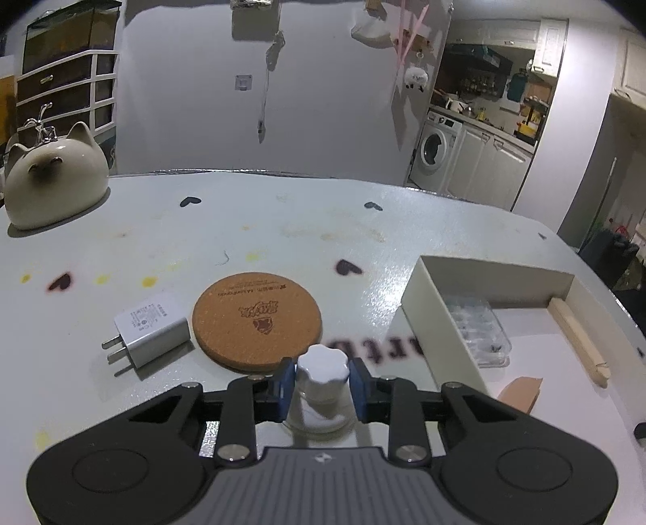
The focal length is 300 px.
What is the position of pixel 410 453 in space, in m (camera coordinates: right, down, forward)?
(0.020, 0.036, 0.060)

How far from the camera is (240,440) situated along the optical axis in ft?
0.217

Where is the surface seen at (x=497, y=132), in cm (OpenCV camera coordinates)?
(131.5, -122.0, 173.5)

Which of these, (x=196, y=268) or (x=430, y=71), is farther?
(x=430, y=71)

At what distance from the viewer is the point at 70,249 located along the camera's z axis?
0.803 feet

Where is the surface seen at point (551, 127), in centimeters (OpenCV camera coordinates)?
(142.2, -103.9, 123.6)

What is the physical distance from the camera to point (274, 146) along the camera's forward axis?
38.02 inches

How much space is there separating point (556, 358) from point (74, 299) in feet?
1.561

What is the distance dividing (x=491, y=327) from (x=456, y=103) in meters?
2.904

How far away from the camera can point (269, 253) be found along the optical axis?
29.6 centimetres

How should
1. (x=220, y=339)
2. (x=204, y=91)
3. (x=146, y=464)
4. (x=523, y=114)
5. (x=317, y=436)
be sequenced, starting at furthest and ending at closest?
(x=523, y=114) > (x=204, y=91) > (x=220, y=339) > (x=317, y=436) > (x=146, y=464)

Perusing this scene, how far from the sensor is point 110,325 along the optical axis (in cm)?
19.1

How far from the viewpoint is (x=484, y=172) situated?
195.5cm

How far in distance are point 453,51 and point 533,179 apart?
175.3 cm

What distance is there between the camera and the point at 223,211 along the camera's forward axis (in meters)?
0.345

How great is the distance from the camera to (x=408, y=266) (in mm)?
321

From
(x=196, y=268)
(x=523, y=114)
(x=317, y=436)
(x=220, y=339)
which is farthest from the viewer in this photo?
(x=523, y=114)

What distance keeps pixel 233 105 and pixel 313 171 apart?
0.388m

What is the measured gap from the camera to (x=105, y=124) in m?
0.686

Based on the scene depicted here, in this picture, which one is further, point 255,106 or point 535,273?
point 255,106

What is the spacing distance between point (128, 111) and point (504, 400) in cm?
122.9

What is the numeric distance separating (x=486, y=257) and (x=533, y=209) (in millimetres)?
1660

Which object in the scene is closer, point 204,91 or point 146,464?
point 146,464
